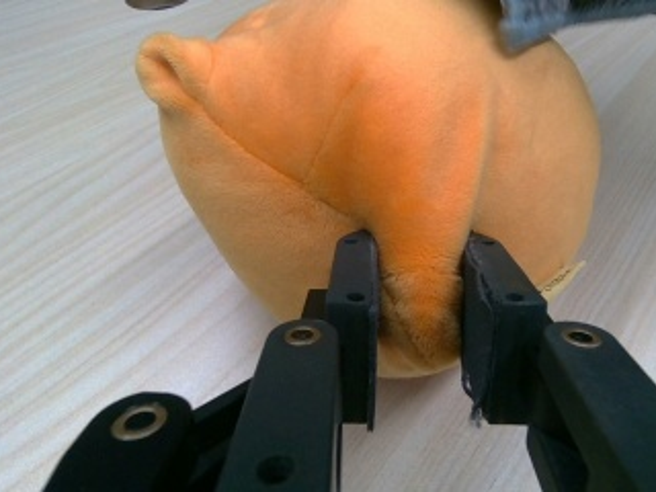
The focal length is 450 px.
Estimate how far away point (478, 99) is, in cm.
11.2
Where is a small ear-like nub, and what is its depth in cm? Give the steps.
Location: (173, 60)
Edges: (166, 109), (179, 37)
Size in pixels = sqrt((179 - 166)^2 + (109 - 37)^2) = 73 px
Actual size ≈ 1.6 cm
Depth = focal length * actual size / size in pixels = 450 * 1.6 / 73 = 9.9 cm
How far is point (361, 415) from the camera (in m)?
0.081
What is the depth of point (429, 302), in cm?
9.4
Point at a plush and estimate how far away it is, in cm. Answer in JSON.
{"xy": [357, 117], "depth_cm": 10.9}
